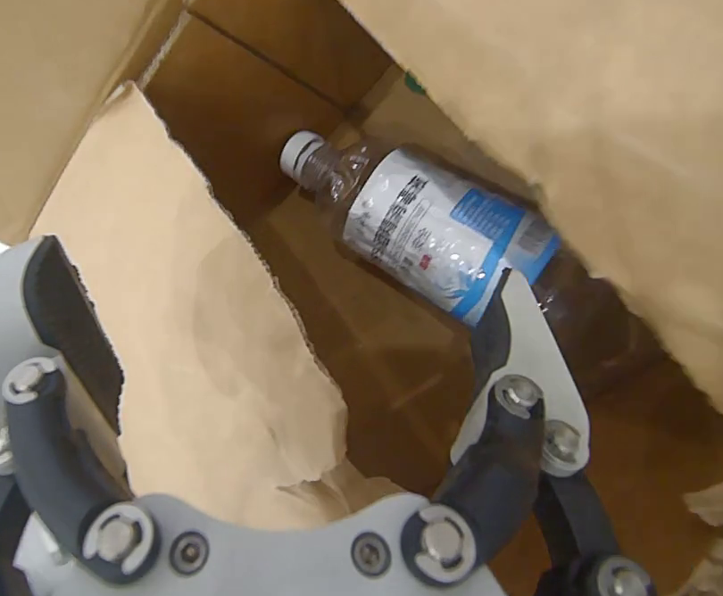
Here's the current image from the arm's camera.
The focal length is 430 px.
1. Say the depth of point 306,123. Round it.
Around 26 centimetres
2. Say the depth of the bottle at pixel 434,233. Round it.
Around 21 centimetres
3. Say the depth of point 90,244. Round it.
Around 17 centimetres
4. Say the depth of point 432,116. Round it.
Around 27 centimetres
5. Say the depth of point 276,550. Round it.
Around 6 centimetres
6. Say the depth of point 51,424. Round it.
Around 7 centimetres
